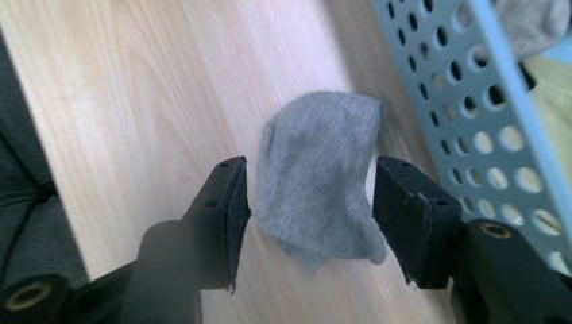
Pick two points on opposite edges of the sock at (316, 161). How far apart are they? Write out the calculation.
Real span ≈ 8.7 cm
Opposite edges: (314, 92), (320, 265)
Apparent span = √((320 - 314)² + (265 - 92)²) = 173 px
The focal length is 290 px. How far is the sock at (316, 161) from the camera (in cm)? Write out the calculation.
Depth = focal length × real span / apparent span = 290 × 8.7 / 173 = 14.6 cm
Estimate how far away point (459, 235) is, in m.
0.070
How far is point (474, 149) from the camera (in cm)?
12.2
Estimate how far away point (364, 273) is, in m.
0.167
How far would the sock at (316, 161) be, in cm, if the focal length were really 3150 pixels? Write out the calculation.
Depth = focal length × real span / apparent span = 3150 × 8.7 / 173 = 158.4 cm
